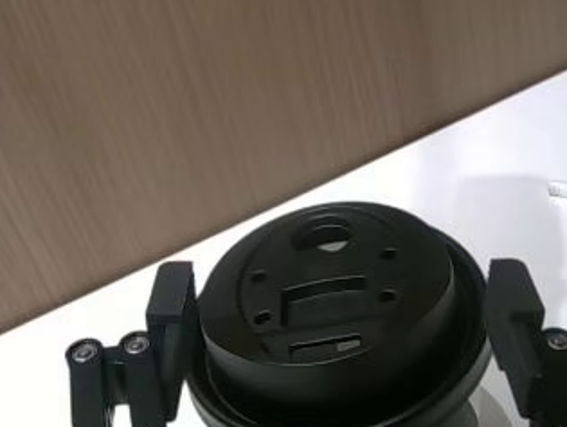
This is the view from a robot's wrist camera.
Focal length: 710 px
What depth would a depth sensor at the camera report for point (x=413, y=40), in inches?
around 16.3 in
What depth would a depth sensor at the camera report for point (x=346, y=9), in inches?
around 15.3 in
What depth would a depth sensor at the camera report for point (x=512, y=348), in inches?
around 6.1 in
What depth would a depth sensor at the camera report for point (x=2, y=372), in inches?
around 14.8 in
What depth would a depth sensor at the camera report for point (x=544, y=276), in inches?
around 12.9 in
What depth would a depth sensor at the camera report for point (x=159, y=238), in inches?
around 16.1 in
What depth would a depth sensor at the camera report for point (x=236, y=27), in inches?
around 14.4 in
Length of the straight line joining point (x=346, y=9) and point (x=159, y=238), in inches?
around 6.6 in
